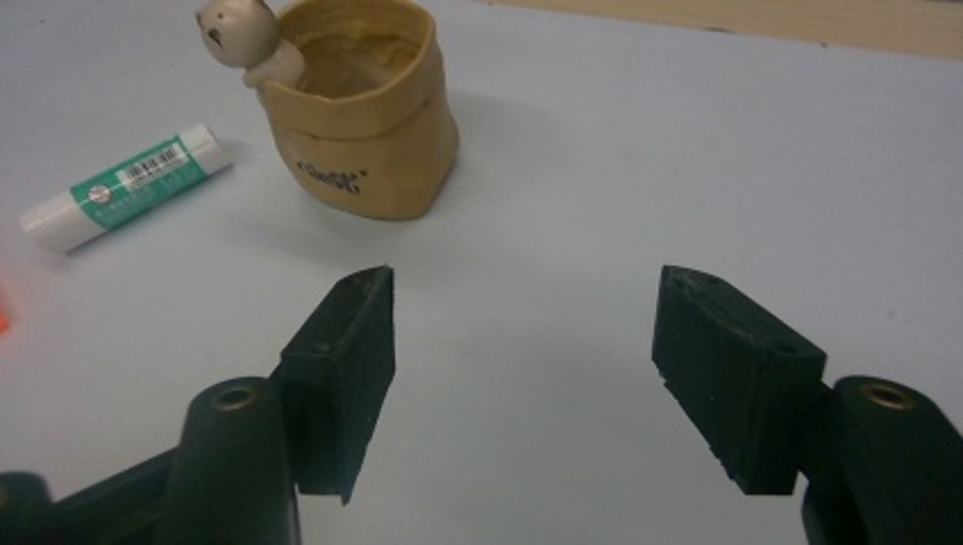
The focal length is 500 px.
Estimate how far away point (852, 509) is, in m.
0.060
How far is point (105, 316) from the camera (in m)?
0.230
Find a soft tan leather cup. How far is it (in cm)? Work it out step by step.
Position in the image: (362, 128)
Edge pixels: (266, 110), (448, 110)
Size in the image = 448 - 266 = 182 px
Actual size ≈ 7.3 cm
Depth = focal length × actual size / size in the image = 500 × 7.3 / 182 = 20.1 cm
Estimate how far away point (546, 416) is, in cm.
18.5
